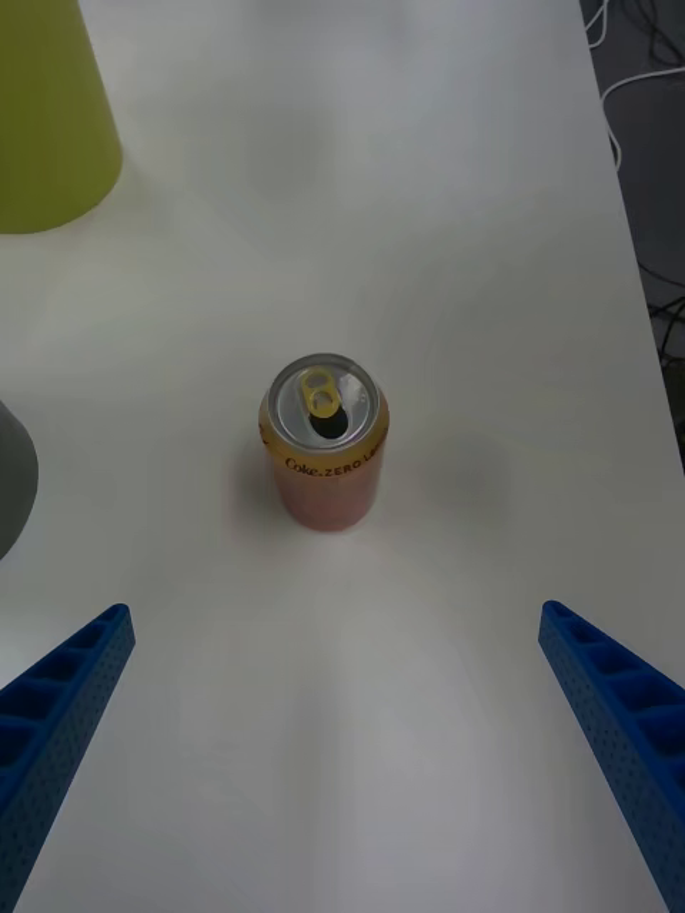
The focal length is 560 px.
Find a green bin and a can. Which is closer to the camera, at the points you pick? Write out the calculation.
Green bin: pixel (52, 123), depth ≈ 41.6 cm
Can: pixel (324, 458), depth ≈ 26.3 cm
Compare the depths: 26.3 < 41.6
Answer: can
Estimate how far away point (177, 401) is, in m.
0.408
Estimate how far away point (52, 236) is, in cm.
47.6
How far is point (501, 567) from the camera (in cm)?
35.7
